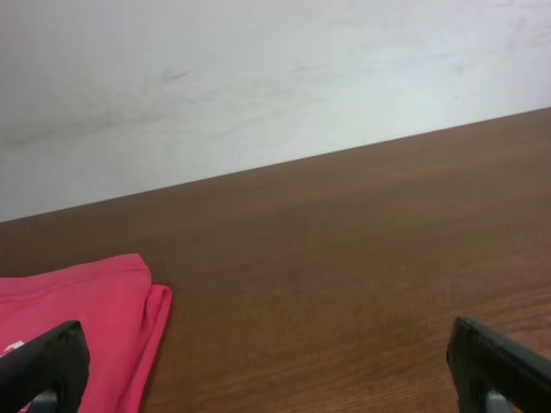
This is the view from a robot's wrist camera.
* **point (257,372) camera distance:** 28.7 centimetres
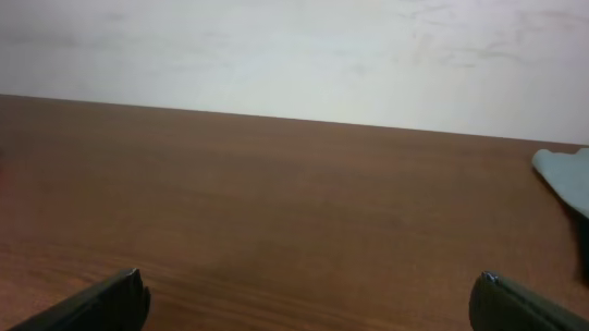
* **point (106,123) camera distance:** 65.8 centimetres
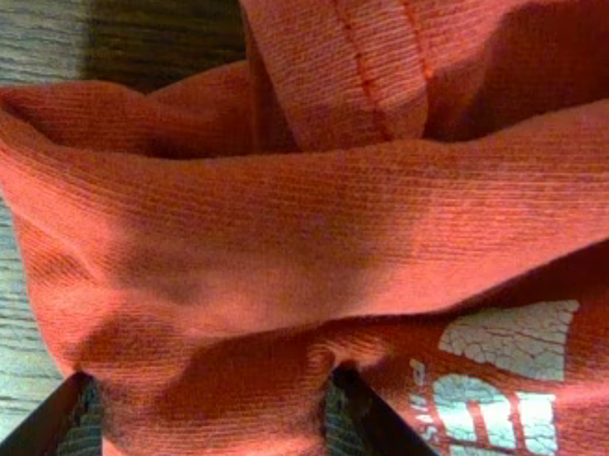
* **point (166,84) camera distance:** 9.0 centimetres
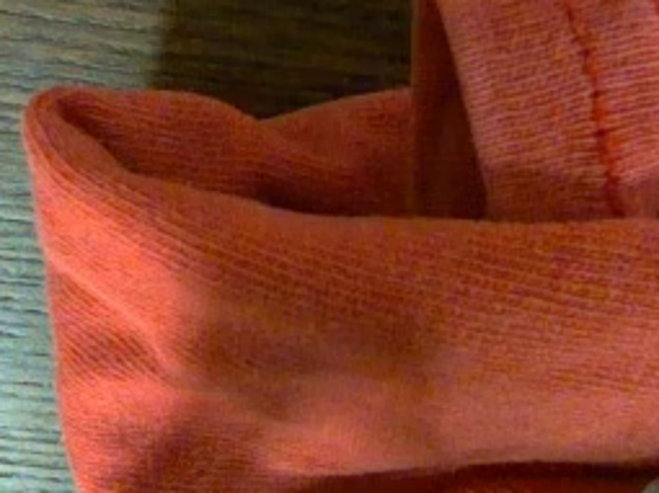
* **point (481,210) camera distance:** 7.7 centimetres
